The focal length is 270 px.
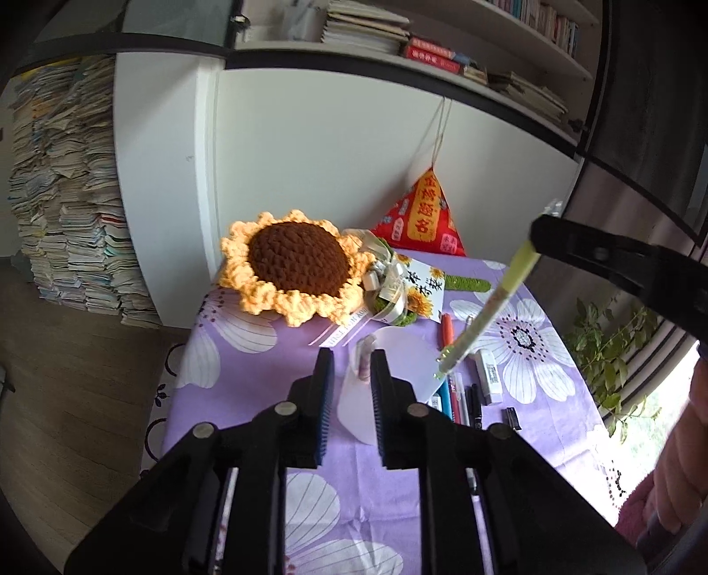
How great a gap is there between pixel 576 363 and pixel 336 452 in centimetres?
66.4

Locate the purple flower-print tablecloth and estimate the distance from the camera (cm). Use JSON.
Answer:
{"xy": [248, 376], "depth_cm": 26.1}

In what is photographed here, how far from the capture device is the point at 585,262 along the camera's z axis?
0.251 ft

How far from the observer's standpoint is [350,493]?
189 millimetres

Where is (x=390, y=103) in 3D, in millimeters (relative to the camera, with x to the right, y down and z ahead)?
(76, -403, 487)

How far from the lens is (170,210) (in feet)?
1.684

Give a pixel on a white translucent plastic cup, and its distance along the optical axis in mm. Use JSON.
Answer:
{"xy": [398, 354], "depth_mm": 208}

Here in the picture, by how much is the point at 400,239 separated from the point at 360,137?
248 mm

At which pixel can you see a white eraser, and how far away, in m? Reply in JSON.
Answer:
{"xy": [489, 376], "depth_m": 0.295}

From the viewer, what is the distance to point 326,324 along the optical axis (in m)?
0.336

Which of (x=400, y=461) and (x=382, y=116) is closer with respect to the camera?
(x=400, y=461)

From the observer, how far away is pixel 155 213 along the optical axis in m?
0.507

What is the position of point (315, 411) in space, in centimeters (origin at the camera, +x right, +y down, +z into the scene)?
(-1.2, 3.7, 7.6)

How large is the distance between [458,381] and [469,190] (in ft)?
1.798

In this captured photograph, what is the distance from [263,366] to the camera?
0.275 meters

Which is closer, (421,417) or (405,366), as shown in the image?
(421,417)

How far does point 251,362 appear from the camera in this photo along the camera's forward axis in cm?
27.6

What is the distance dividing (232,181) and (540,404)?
0.740 metres

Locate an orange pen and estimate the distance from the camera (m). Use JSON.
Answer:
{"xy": [446, 330], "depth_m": 0.355}

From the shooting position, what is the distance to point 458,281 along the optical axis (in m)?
0.428

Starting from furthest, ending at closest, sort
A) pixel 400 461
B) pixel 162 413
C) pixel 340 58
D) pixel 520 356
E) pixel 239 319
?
pixel 162 413 → pixel 340 58 → pixel 520 356 → pixel 239 319 → pixel 400 461
